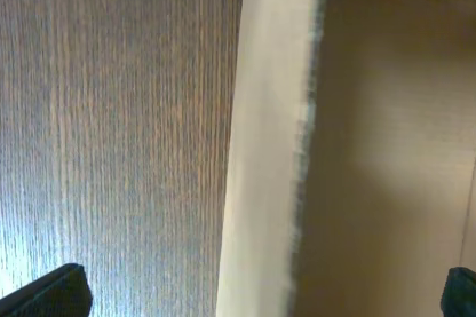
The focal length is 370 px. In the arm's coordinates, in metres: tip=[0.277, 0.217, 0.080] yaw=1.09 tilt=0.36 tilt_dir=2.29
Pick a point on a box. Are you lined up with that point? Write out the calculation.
Box: pixel (433, 157)
Where the gripper would land: (243, 200)
Offset right in the picture: about 0.098 m
Offset up in the picture: about 0.021 m
Picture right, in the arm's axes = (cos(yaw), sin(yaw)) = (cos(1.09), sin(1.09)) = (0.462, 0.887)
Picture up, in the arm's axes = (-sin(yaw), cos(yaw)) = (-0.887, 0.462)
Move = offset right * picture right + offset up * picture up = 0.098 * (0.462, 0.887) + 0.021 * (-0.887, 0.462) = (0.027, 0.097) m
Goal = tip + move = (0.277, 0.217) + (0.027, 0.097) = (0.304, 0.314) m
Length of the move = sqrt(0.027^2 + 0.097^2) = 0.101 m
Lined up (within 0.02 m)? 0.101 >= 0.02, so no
